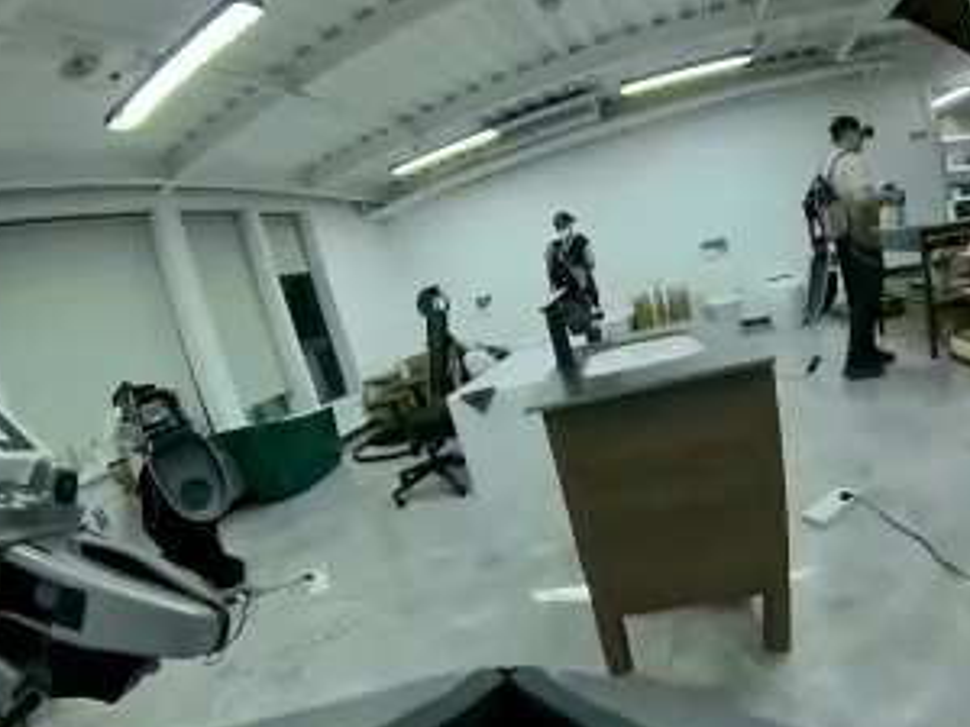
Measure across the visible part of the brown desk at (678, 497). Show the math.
Actual size ~ 45.9 cm
Endpoints: (568, 511), (787, 485)
Size in pixels = sqrt((787 - 568)**2 + (511 - 485)**2) = 221 px
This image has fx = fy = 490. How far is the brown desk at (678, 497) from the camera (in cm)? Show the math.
Depth = focal length * actual size / size in pixels = 490 * 45.9 / 221 = 101.8 cm
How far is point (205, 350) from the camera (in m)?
3.60
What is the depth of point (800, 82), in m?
3.86
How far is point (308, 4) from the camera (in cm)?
209.0
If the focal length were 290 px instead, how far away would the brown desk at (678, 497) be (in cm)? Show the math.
Depth = focal length * actual size / size in pixels = 290 * 45.9 / 221 = 60.2 cm
